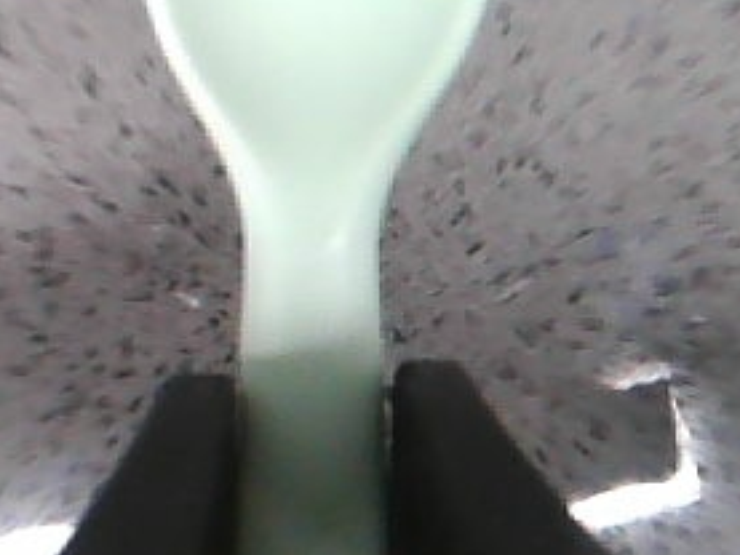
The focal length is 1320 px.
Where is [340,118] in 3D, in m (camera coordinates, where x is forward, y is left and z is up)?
(0.121, 0.003, 0.015)

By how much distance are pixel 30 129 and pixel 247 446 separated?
6.4cm

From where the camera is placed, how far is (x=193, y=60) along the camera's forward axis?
0.402ft

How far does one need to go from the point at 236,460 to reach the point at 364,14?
1.69 inches

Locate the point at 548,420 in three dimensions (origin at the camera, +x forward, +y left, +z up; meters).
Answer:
(0.166, -0.022, -0.017)

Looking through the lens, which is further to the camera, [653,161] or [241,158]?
[653,161]

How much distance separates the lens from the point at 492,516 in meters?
0.093

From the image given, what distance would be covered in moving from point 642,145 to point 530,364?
3.1 centimetres

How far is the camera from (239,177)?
0.400 ft

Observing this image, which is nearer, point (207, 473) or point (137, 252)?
point (207, 473)

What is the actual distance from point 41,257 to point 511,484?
3.34 inches

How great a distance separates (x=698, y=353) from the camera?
0.544ft

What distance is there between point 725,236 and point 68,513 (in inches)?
3.47

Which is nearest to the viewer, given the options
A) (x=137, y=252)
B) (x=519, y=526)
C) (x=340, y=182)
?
(x=519, y=526)

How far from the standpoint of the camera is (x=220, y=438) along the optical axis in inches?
4.04

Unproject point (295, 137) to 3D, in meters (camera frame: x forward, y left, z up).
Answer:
(0.120, 0.007, 0.013)

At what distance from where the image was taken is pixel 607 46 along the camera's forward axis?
164 millimetres

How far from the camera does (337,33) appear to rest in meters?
0.122

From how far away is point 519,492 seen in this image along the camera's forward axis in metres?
0.096

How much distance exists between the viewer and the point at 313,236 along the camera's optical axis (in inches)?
4.66

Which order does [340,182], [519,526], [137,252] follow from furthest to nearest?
[137,252] > [340,182] > [519,526]
